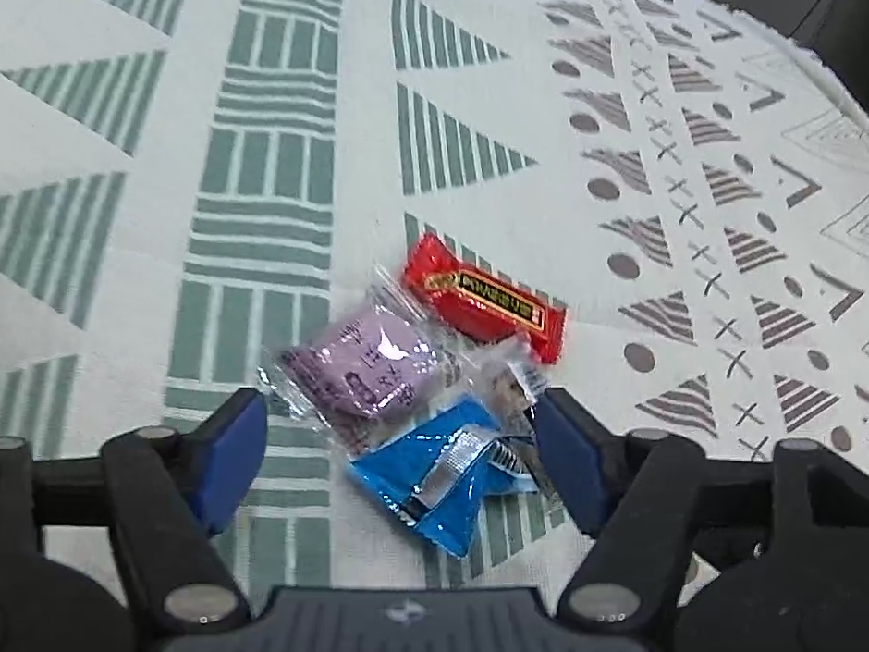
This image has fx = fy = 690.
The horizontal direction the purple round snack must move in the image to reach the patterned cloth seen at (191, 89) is left.
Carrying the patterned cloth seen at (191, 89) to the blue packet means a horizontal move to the right in the frame.
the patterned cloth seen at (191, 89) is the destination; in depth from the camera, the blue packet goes farther
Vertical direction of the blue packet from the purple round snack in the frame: down
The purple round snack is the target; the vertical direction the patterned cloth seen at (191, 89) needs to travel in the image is down.
